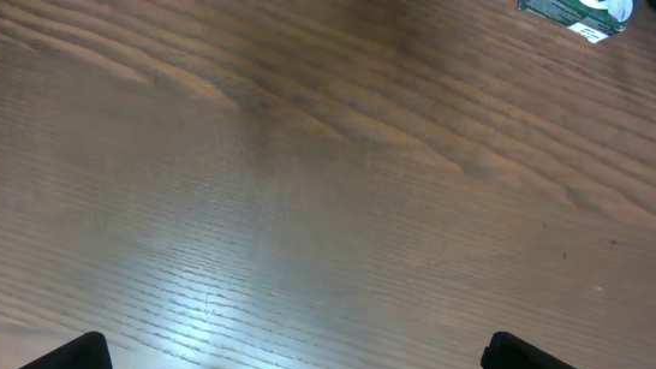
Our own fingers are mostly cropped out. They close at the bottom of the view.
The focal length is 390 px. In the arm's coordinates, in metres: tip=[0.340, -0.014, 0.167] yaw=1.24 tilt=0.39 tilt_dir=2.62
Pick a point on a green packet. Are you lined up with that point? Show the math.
Green packet: pixel (596, 18)
Going straight down, the gripper lands at: (270, 248)
Error right in the picture ≈ 0.206 m
Error up in the picture ≈ 0.152 m
Picture right, in the arm's axes = (cos(yaw), sin(yaw)) = (cos(1.24), sin(1.24)) = (0.325, 0.946)
Picture up, in the arm's axes = (-sin(yaw), cos(yaw)) = (-0.946, 0.325)
Move = error right · picture right + error up · picture up = 0.206 · (0.325, 0.946) + 0.152 · (-0.946, 0.325) = (-0.077, 0.244) m
New position = tip + move = (0.340, -0.014) + (-0.077, 0.244) = (0.263, 0.230) m
Distance to move = √((-0.077)² + 0.244²) = 0.256 m
Lined up (within 0.02 m)? 0.256 ≥ 0.02, so no
